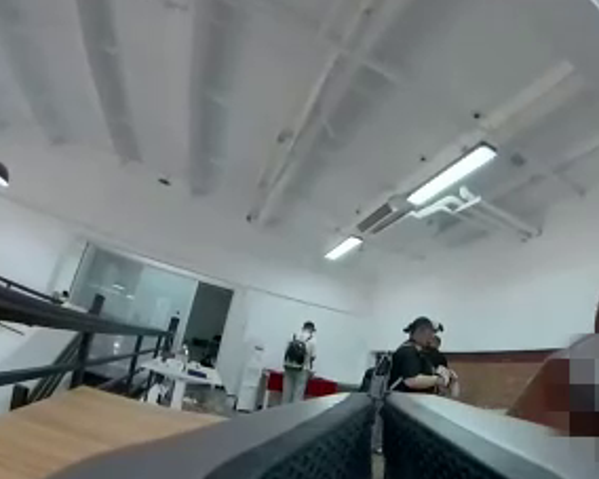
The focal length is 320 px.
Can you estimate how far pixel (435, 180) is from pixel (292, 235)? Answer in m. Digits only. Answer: 4.48
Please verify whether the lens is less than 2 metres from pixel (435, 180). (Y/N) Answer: N
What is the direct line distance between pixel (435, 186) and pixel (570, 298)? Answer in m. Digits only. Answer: 1.97
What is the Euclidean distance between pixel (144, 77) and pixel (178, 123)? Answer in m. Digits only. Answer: 0.89
